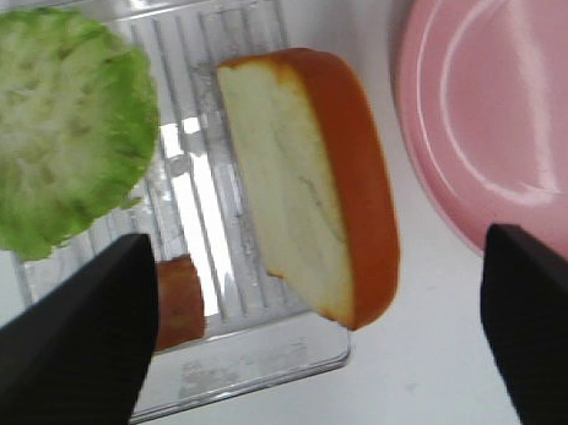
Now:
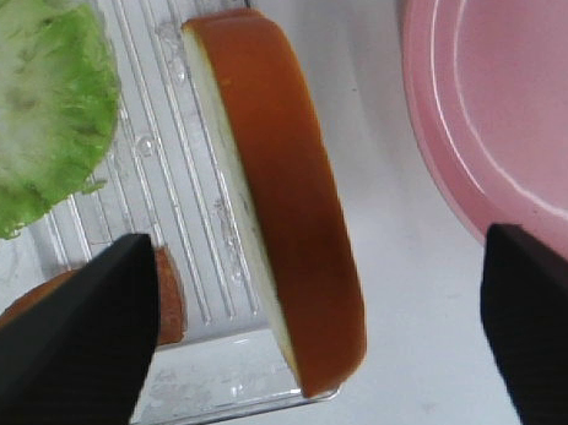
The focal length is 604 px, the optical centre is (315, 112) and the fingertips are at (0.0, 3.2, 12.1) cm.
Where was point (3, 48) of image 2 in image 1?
[70, 82]
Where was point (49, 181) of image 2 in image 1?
[94, 198]
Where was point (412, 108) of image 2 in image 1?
[405, 129]
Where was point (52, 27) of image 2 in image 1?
[110, 66]
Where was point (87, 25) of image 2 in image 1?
[138, 64]
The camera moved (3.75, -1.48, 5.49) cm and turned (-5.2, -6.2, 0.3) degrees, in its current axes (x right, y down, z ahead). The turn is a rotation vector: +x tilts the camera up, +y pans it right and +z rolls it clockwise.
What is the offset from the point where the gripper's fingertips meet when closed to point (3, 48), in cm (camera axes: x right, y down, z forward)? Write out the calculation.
In image 1: (70, 82)
Lens distortion: small
Corrected for the turn = (70, 82) rotated by (5.2, 6.2, -0.3) degrees = (141, 30)
Shift in x = 141 - 3 = 138 px
Pixels from centre = 141 - 315 = -174 px
Depth = (focal length * move right - pixels from centre * move ahead) / shift = (604 * 3.75 - (-174) * 5.49) / 138 = (2265 - (-955.26)) / 138 = 3220.26 / 138 = 23.3 cm
Right of the camera = (x - centre x) * depth / focal length = (3 - 315) * 23.3 / 604 = -12.0 cm
Down from the camera = (y - centre y) * depth / focal length = (48 - 112) * 23.3 / 604 = -2.5 cm
Offset = (right, down, depth) - fingertips = (-12.0, -2.5, 23.3) - (0.0, 3.2, 12.1) = (-12.0, -5.7, 11.2) cm
Between the fingers? no
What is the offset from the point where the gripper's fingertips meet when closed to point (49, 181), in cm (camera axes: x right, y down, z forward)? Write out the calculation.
In image 1: (94, 198)
Lens distortion: small
Corrected for the turn = (94, 198) rotated by (5.2, 6.2, -0.3) degrees = (167, 142)
Shift in x = 167 - 49 = 118 px
Pixels from centre = 167 - 315 = -148 px
Depth = (focal length * move right - pixels from centre * move ahead) / shift = (604 * 3.75 - (-148) * 5.49) / 118 = (2265 - (-812.52)) / 118 = 3077.52 / 118 = 26.1 cm
Right of the camera ~ -11.3 cm
Down from the camera ~ 3.0 cm
Offset = (right, down, depth) - fingertips = (-11.3, 3.0, 26.1) - (0.0, 3.2, 12.1) = (-11.3, -0.2, 14.0) cm
Between the fingers? no
